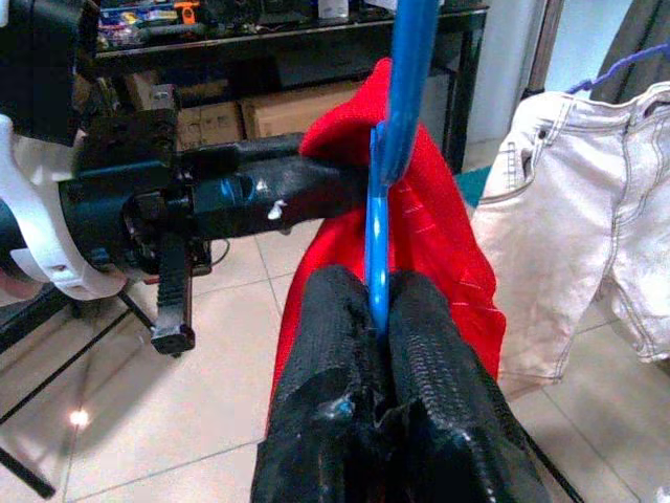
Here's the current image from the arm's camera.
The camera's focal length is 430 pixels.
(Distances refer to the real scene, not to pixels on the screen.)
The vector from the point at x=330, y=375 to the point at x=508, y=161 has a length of 445 millimetres.
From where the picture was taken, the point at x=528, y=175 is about 460 millimetres away.
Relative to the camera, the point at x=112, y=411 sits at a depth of 984 millimetres.
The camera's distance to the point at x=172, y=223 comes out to 151 millimetres.
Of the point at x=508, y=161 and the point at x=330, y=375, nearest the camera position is the point at x=330, y=375.
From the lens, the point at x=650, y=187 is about 466 millimetres away.
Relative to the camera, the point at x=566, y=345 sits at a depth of 581 millimetres.
